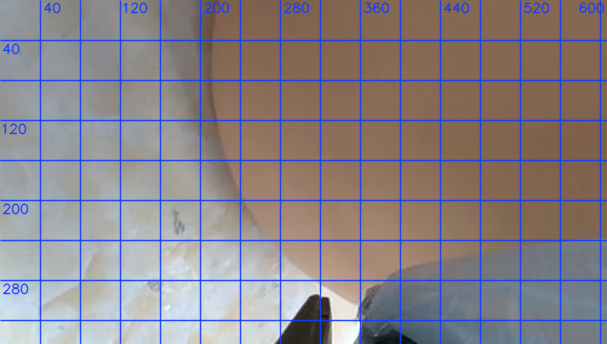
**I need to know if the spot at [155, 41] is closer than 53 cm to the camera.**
yes

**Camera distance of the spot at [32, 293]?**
21.8 cm

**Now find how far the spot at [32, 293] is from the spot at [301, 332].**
13.6 cm

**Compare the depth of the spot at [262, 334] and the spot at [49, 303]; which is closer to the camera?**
the spot at [49, 303]

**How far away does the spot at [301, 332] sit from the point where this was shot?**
11.8 cm

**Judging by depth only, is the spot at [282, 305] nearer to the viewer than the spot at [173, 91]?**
no

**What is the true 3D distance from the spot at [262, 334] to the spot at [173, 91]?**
11.4 cm

